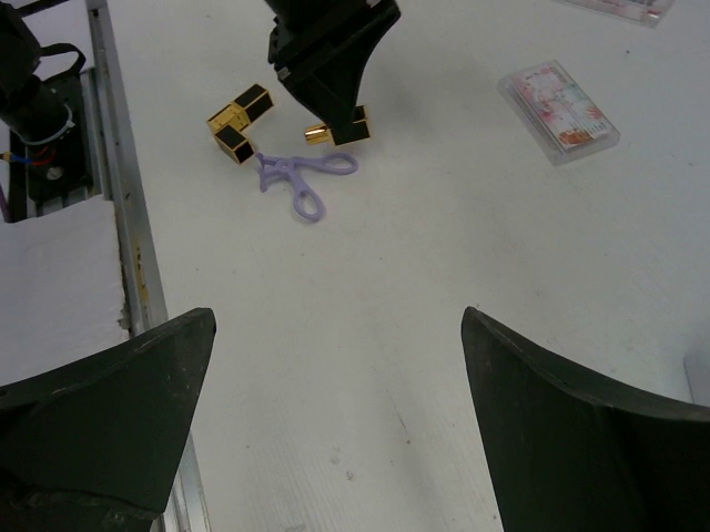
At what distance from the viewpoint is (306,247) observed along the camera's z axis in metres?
0.402

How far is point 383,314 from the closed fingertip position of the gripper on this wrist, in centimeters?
21.5

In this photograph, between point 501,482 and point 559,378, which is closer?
point 559,378

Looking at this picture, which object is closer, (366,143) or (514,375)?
(514,375)

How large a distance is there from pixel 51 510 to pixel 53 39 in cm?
77.5

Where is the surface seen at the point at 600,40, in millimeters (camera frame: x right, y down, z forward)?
(266, -252, 466)

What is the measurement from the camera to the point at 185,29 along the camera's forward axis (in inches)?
23.30

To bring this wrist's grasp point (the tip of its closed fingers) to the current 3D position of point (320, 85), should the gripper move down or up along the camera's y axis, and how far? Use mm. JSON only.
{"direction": "up", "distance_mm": 163}

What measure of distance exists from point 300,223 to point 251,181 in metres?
0.080

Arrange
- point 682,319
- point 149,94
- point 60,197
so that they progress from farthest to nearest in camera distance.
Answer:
point 149,94 > point 60,197 > point 682,319

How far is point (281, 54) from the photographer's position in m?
0.310

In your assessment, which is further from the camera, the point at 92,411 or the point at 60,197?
the point at 60,197

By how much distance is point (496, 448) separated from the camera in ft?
0.378

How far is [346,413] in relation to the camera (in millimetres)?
330

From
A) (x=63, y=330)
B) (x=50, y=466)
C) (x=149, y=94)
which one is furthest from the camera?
(x=149, y=94)

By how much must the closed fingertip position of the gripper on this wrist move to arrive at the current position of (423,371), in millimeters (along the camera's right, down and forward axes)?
(59, 60, 186)

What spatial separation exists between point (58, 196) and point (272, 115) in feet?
0.848

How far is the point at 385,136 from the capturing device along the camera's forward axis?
1.473 ft

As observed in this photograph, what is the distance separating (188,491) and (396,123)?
38.6 cm

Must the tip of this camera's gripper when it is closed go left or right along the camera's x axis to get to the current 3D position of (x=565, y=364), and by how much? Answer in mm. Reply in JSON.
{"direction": "right", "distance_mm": 53}

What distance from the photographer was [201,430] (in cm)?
34.0

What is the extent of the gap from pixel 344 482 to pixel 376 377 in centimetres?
7.9

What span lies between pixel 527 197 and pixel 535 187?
0.014 metres

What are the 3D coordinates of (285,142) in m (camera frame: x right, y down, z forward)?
(-0.075, -0.140, 0.466)

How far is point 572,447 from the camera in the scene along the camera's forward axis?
0.246 feet

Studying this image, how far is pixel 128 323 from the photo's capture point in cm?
39.7

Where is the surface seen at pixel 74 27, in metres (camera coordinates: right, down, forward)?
(-0.414, -0.362, 0.634)
